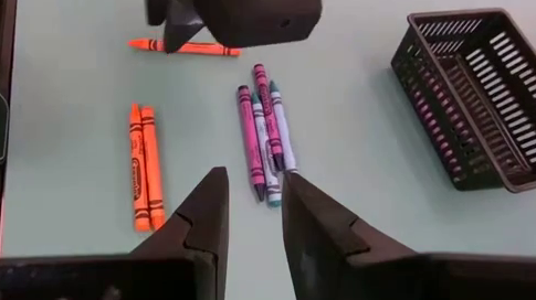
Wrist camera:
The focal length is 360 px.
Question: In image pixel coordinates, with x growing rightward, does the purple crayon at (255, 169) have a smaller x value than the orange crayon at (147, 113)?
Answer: No

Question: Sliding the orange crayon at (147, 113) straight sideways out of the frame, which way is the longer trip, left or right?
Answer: Right

